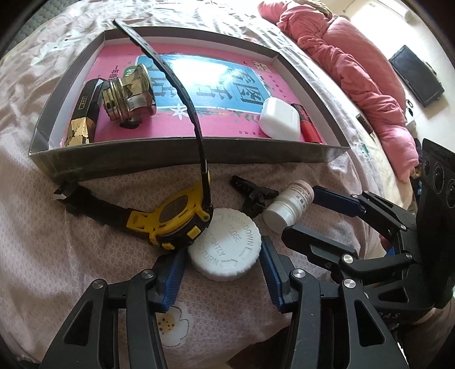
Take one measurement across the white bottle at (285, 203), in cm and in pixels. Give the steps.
True size ≈ 2.5 cm
Endpoints: (277, 196), (301, 216)
Apparent size = √((301 − 277)² + (216 − 196)²) = 31 px
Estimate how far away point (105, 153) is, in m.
0.079
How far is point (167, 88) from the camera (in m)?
0.140
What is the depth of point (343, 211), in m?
0.143
